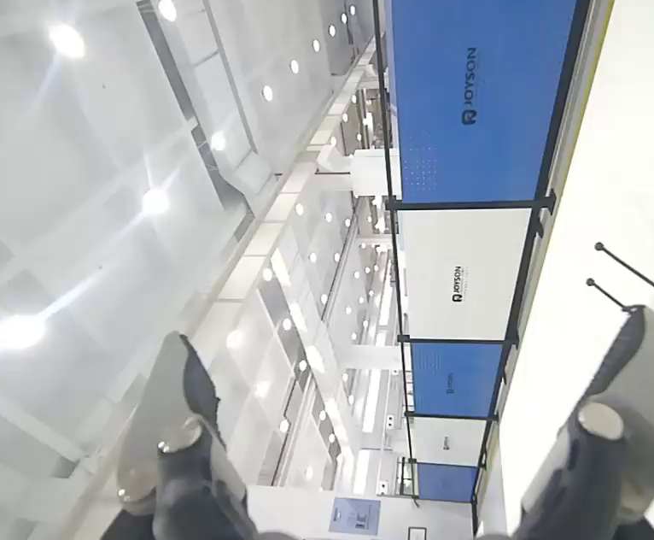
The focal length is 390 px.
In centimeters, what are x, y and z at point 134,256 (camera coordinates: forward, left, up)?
(349.2, 144.2, 7.2)

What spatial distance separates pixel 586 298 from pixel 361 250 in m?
5.207

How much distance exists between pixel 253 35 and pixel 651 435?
5430mm

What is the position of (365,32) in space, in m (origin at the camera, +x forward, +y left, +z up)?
(6.825, -0.768, 3.963)

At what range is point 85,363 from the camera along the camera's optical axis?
10.276 feet

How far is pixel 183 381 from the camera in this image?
0.343 ft

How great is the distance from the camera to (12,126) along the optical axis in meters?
2.938

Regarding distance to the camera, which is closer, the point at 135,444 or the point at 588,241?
the point at 135,444

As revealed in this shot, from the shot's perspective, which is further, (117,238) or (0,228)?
(117,238)

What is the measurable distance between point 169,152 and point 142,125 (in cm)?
26.3

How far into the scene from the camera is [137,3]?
372.2 centimetres

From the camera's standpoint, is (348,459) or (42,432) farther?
(348,459)

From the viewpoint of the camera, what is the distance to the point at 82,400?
3.098m

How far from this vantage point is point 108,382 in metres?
3.248

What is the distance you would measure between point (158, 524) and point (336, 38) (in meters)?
7.117

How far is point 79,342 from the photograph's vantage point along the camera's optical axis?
3109 mm

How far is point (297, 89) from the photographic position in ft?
17.874

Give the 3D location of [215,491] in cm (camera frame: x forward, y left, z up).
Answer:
(7.5, 2.0, -4.2)

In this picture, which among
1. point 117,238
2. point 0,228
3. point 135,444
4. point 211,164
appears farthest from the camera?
point 211,164

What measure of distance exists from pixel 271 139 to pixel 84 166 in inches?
84.46

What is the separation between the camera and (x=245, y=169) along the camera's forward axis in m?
4.548

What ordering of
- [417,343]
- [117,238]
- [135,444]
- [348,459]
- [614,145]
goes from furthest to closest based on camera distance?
[348,459]
[117,238]
[417,343]
[614,145]
[135,444]

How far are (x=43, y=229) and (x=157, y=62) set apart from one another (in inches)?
68.57
